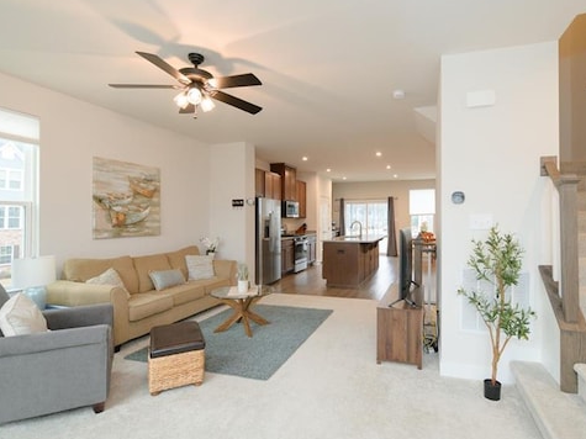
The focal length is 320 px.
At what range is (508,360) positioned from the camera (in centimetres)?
248

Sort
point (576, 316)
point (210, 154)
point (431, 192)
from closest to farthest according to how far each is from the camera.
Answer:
point (576, 316) < point (210, 154) < point (431, 192)

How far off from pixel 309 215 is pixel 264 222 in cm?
321

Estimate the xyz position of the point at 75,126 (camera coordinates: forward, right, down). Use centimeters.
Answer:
(396, -249, -110)

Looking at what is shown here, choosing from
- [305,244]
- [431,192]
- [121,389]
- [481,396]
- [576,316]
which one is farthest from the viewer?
[431,192]

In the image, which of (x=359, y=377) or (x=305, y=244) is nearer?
(x=359, y=377)

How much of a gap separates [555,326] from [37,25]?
4351mm

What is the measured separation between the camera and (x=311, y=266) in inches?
354

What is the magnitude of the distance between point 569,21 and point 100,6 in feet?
10.6

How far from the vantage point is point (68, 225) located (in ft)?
12.9

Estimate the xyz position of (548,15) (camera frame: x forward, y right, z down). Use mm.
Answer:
(1962, 1779, -1420)

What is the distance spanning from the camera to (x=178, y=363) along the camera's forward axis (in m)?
2.65

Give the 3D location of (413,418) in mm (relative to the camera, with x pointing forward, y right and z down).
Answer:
(2136, 837, 1354)

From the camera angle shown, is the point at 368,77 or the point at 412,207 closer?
the point at 368,77

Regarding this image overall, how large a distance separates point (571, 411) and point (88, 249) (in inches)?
190

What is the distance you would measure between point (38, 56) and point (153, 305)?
258 centimetres

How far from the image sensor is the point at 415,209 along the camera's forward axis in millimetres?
11206

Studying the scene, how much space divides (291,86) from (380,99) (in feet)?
3.54

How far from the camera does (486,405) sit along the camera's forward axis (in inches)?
87.8

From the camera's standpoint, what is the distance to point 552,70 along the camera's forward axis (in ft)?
7.49

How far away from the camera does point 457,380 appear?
102 inches

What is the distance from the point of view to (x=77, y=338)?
237cm

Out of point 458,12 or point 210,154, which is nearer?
point 458,12
